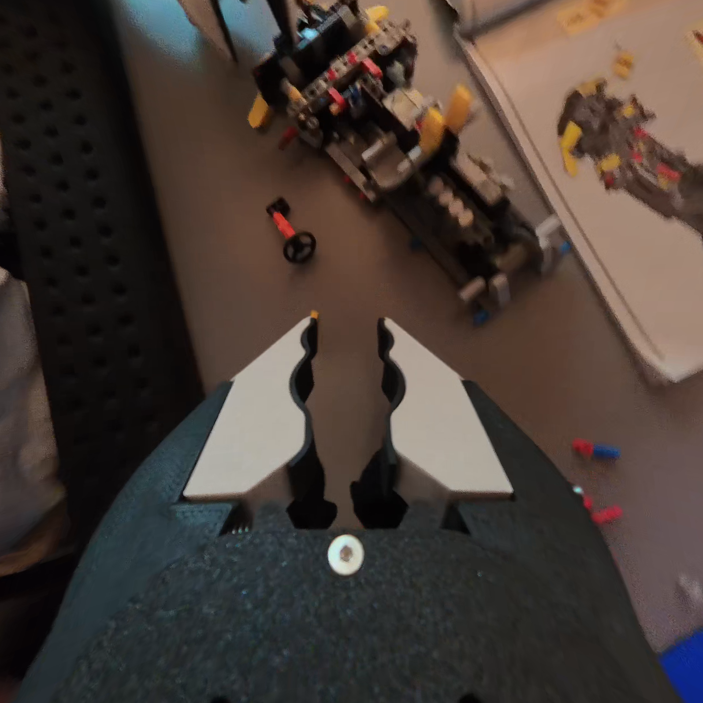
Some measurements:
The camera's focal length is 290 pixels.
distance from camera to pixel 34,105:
21.3 cm.
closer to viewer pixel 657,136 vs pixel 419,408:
Pixel 419,408.
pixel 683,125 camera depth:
18.4 cm.
